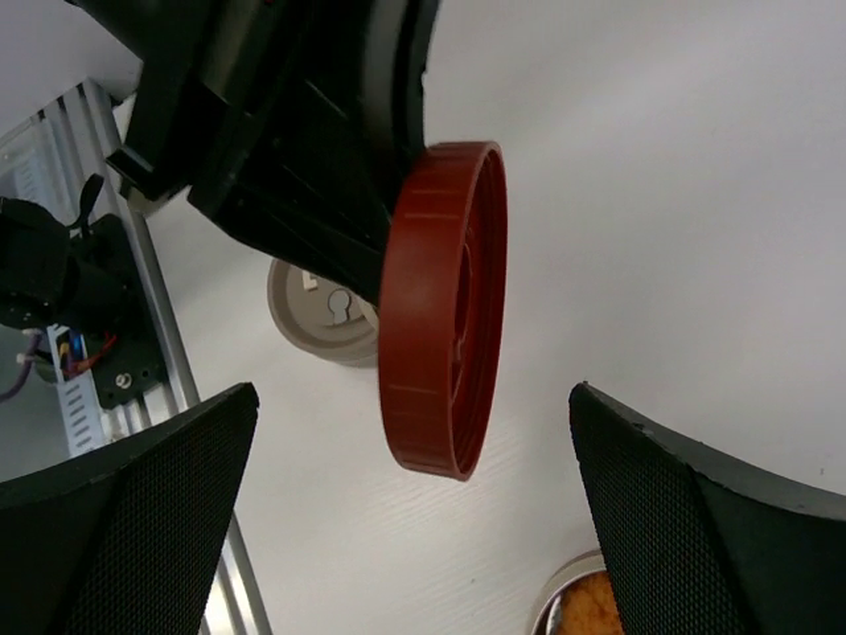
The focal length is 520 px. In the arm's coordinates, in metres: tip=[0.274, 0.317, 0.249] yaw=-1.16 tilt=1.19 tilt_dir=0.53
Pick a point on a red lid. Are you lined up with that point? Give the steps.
Red lid: pixel (442, 296)
Going straight down, the gripper lands at: (409, 392)
Error right in the image ≈ 0.015 m
Error up in the image ≈ 0.021 m
Image right, in the arm's axes = (cos(yaw), sin(yaw)) = (cos(-1.16), sin(-1.16)) = (0.399, -0.917)
Image up, in the arm's axes = (-sin(yaw), cos(yaw)) = (0.917, 0.399)
Move = error right · image right + error up · image up = 0.015 · (0.399, -0.917) + 0.021 · (0.917, 0.399) = (0.025, -0.005) m
New position = tip + move = (0.274, 0.317) + (0.025, -0.005) = (0.299, 0.312) m
Length of the move = √(0.025² + (-0.005)²) = 0.025 m
Lined up (within 0.02 m)? 0.025 ≥ 0.02, so no
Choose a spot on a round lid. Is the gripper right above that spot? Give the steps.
Round lid: pixel (321, 318)
Going straight down, the gripper lands at: (409, 392)
Error right in the image ≈ -0.120 m
Error up in the image ≈ 0.086 m
Image right, in the arm's axes = (cos(yaw), sin(yaw)) = (cos(-1.16), sin(-1.16)) = (0.399, -0.917)
Image up, in the arm's axes = (-sin(yaw), cos(yaw)) = (0.917, 0.399)
Move = error right · image right + error up · image up = -0.120 · (0.399, -0.917) + 0.086 · (0.917, 0.399) = (0.031, 0.144) m
New position = tip + move = (0.274, 0.317) + (0.031, 0.144) = (0.305, 0.461) m
Length of the move = √(0.031² + 0.144²) = 0.147 m
Lined up (within 0.02 m)? 0.147 ≥ 0.02, so no
